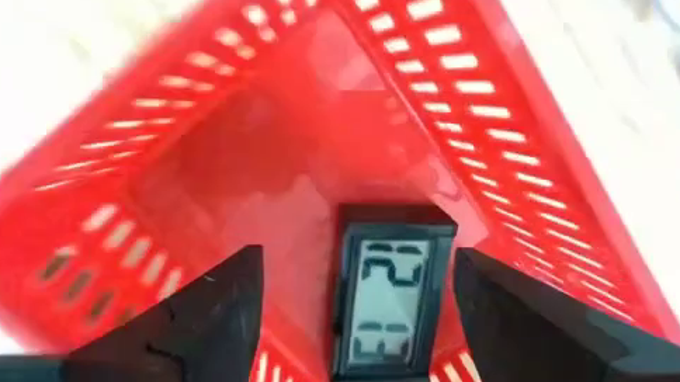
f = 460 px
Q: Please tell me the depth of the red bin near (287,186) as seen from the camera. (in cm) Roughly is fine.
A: The depth is 15 cm.
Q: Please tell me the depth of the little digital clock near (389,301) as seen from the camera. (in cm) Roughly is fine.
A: The depth is 15 cm.
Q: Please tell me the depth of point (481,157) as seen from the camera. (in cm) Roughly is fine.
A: The depth is 13 cm.
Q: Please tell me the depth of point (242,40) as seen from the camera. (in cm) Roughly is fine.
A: The depth is 10 cm.
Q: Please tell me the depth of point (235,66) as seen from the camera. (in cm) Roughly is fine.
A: The depth is 12 cm.
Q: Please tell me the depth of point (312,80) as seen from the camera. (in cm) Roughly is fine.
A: The depth is 14 cm.
